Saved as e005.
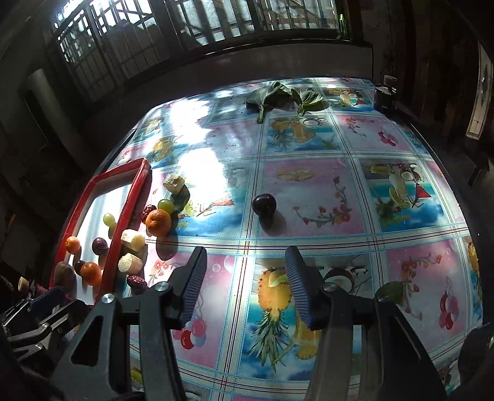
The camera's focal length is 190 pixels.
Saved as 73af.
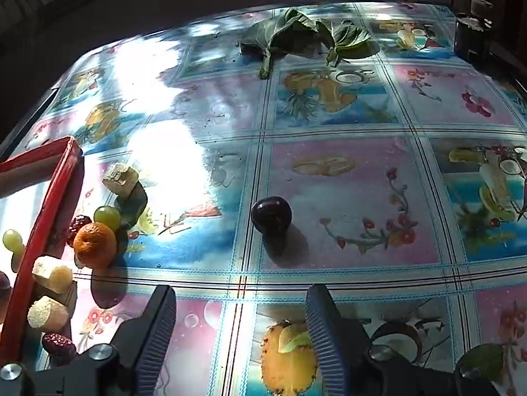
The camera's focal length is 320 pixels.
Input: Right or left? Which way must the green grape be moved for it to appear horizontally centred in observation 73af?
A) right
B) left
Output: A
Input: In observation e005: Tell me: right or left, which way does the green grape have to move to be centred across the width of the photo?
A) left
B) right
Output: B
